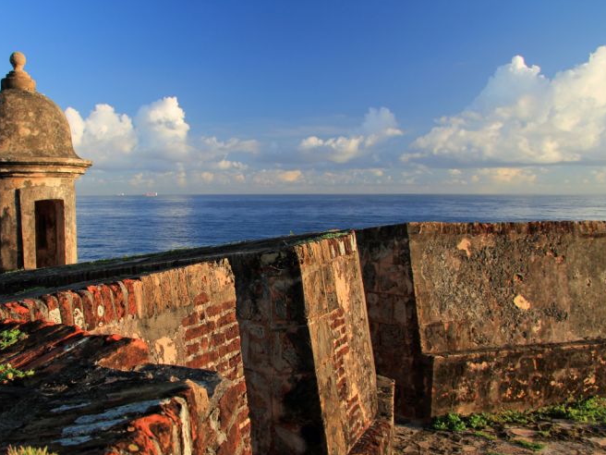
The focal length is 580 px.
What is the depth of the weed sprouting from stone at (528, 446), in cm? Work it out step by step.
Opposite edges: (512, 440), (543, 448)
Real size: about 36.2 cm
Size in the image = sqrt((543 - 512)^2 + (448 - 440)^2) = 32 px
Distance from the camera = focal length * real size / size in the image = 580 * 36.2 / 32 = 656.1 cm
